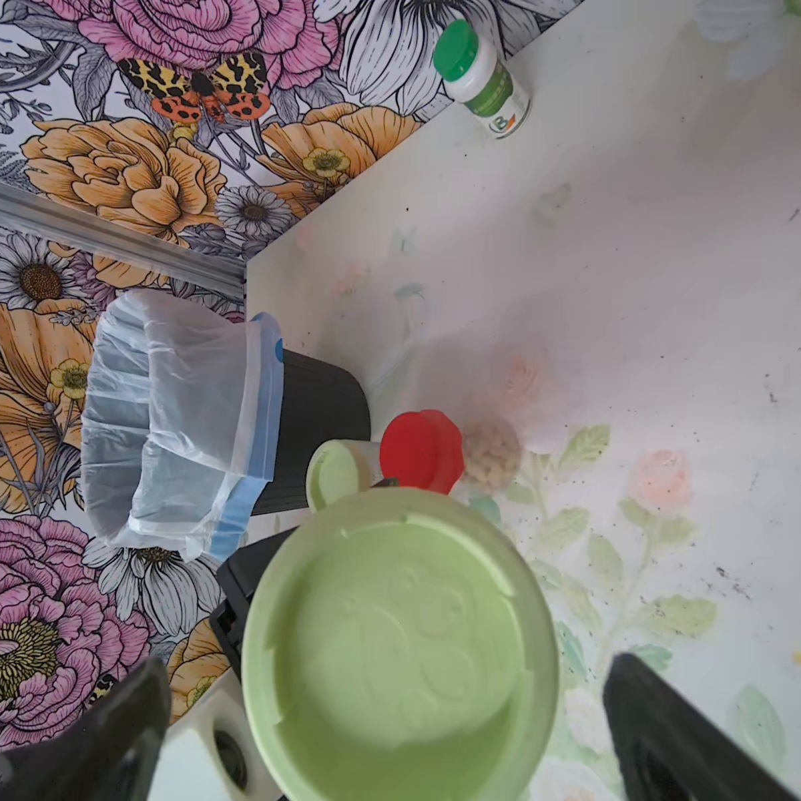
Question: How far left/right must the TCP travel to sit in line with the red lid at pixel (422, 460), in centimeters?
Answer: Right: 2.6 cm.

Question: What's the approach-axis offset to the red lid at pixel (422, 460) from the fingertips, in centimeters?
Answer: 24.2 cm.

Question: What lateral correction lines the TCP up with the green lid at pixel (400, 655), in centimeters?
Answer: Right: 0.3 cm.

